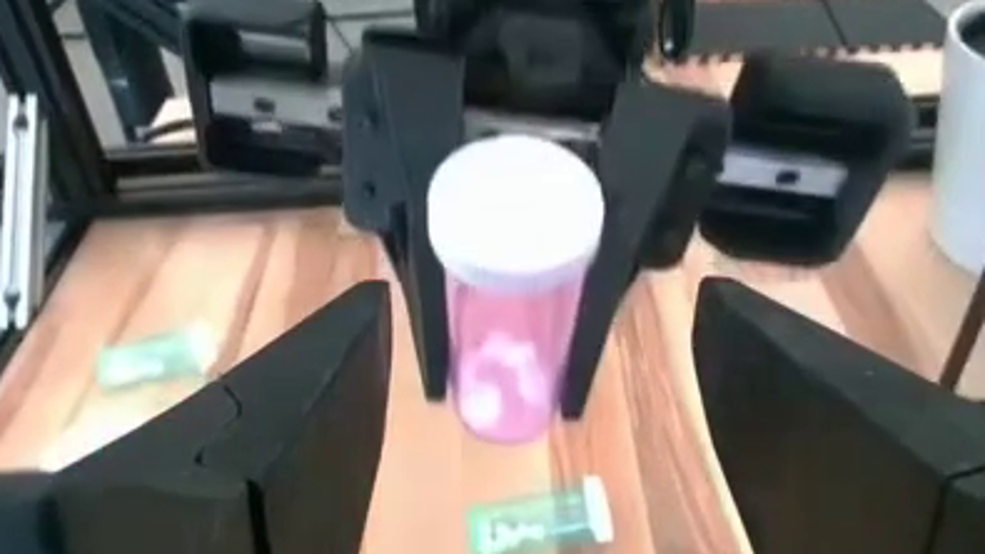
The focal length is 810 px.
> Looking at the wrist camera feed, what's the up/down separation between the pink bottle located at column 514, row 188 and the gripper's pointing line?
1.1cm up relative to the gripper axis.
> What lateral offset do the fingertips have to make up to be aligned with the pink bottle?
Looks like 0.4cm left.
